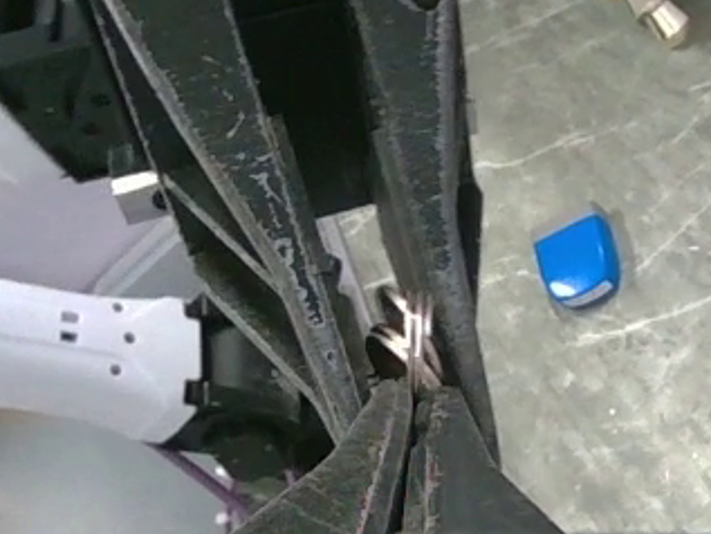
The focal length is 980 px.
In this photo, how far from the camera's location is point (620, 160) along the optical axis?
0.57 meters

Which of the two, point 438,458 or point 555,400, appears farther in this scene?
point 555,400

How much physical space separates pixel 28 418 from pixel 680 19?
2.107 ft

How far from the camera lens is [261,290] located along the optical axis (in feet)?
0.66

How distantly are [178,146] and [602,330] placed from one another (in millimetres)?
390

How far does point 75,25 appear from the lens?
28.4 centimetres

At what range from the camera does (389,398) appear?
0.432ft

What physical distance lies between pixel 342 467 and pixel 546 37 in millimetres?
580

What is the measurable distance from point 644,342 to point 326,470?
44.2cm

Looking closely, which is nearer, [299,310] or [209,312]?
[299,310]

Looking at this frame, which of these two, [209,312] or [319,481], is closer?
[319,481]

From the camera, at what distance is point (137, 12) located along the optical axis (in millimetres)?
156

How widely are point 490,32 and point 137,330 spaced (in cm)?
33.4

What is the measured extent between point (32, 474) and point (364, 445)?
80.2 centimetres

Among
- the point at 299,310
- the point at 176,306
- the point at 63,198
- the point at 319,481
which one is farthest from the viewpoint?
the point at 63,198

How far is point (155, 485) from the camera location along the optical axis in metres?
0.74

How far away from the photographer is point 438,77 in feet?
0.52

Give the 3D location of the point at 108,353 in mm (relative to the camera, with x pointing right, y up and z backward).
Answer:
(-118, -42, -484)

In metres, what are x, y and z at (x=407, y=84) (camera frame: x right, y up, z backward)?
(0.009, 0.030, -0.159)

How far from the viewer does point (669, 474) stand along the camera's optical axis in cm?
48.0

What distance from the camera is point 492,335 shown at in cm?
58.6

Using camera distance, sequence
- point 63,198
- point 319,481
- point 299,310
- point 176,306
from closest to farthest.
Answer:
point 319,481
point 299,310
point 176,306
point 63,198

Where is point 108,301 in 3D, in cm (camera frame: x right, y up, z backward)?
(-12.1, -1.7, -50.0)
